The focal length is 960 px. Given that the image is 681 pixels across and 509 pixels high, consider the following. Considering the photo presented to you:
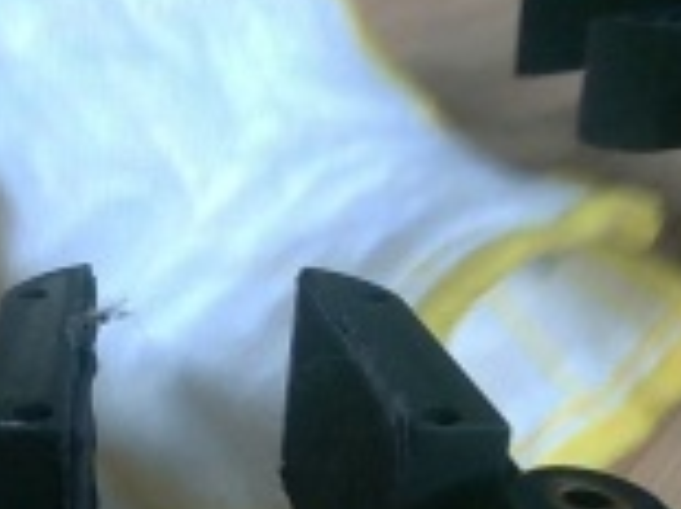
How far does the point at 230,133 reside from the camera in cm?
16.0

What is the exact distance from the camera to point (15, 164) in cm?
12.1

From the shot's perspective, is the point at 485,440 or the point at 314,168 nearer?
the point at 485,440

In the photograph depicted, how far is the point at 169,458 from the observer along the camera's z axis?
107mm

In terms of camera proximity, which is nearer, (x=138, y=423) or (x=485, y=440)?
(x=485, y=440)

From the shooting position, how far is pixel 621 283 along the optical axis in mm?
172

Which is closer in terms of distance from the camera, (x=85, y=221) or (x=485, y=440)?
(x=485, y=440)

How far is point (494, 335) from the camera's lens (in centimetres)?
14.6

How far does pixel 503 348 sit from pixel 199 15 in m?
0.078

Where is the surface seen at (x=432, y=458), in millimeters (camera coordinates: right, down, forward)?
(7, 15, 75)

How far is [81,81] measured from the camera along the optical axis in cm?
14.2

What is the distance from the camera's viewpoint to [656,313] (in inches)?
6.86

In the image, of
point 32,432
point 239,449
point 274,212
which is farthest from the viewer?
point 274,212

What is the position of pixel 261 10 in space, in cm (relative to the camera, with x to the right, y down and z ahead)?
(-1.6, -4.6, 18.5)

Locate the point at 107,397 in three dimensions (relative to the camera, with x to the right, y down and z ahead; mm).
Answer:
(-27, 17, 108)

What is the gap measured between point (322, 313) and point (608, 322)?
84mm

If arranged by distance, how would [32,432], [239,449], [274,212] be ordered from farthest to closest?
[274,212] → [239,449] → [32,432]

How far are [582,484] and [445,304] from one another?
5.7cm

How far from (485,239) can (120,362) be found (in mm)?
58

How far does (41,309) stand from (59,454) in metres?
0.022

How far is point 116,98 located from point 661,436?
141 millimetres

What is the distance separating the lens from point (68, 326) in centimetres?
8.5

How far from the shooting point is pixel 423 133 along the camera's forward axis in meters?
0.191
